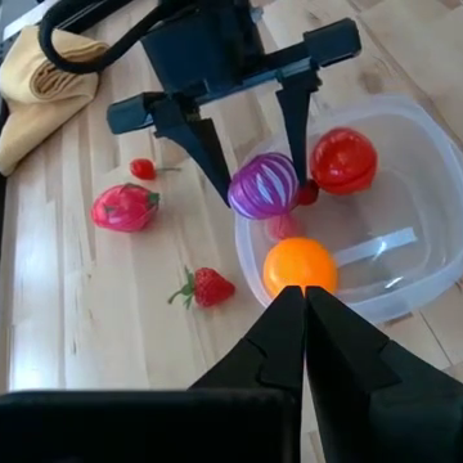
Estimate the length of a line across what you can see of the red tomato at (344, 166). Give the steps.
Physical size ≈ 5.1 cm
Endpoints: (344, 127), (344, 194)
Size in pixels = 194 − 127 = 67 px
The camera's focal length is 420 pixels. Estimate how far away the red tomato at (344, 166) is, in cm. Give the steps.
Distance from the camera = focal length × physical size ÷ size in pixels = 420 × 5.1 ÷ 67 = 32.0 cm
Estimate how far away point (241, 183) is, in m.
0.281
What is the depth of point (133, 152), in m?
0.483
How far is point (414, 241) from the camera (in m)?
0.310
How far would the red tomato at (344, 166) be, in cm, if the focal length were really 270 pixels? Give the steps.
Distance from the camera = focal length × physical size ÷ size in pixels = 270 × 5.1 ÷ 67 = 20.6 cm
